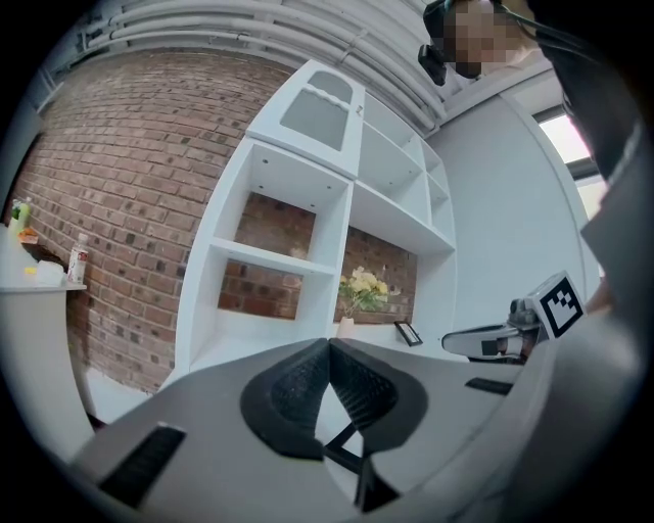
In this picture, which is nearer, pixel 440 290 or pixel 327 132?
pixel 327 132

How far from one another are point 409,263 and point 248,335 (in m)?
0.987

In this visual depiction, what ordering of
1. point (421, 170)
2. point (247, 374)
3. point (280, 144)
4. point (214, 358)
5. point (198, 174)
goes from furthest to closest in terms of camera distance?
point (421, 170) > point (198, 174) > point (280, 144) > point (214, 358) > point (247, 374)

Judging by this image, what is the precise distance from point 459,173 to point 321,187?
4.515ft

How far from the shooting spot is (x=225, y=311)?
41.0 centimetres

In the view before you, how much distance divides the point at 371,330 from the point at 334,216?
52.9cm

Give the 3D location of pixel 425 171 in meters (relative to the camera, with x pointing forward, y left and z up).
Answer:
(0.617, -0.484, 0.433)

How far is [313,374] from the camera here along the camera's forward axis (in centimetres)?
8.2

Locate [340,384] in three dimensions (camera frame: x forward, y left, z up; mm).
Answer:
(88, -10, -86)

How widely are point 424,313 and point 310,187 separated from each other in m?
0.841

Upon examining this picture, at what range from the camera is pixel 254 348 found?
1.138 feet

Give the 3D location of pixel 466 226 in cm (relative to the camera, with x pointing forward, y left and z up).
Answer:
(89.1, -102.7, 24.4)

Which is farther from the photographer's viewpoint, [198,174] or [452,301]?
[452,301]

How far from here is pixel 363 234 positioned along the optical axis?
790 millimetres

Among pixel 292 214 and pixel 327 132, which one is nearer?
pixel 327 132

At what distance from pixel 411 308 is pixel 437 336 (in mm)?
308

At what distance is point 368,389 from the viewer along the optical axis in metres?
0.065

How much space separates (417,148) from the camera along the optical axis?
0.659 metres

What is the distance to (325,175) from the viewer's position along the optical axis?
360 mm

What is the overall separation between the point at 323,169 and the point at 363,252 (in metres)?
0.508

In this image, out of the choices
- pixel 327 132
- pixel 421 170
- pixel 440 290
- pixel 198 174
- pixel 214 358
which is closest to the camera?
pixel 214 358

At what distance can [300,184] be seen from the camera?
1.344 ft

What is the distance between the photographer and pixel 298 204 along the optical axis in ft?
1.729
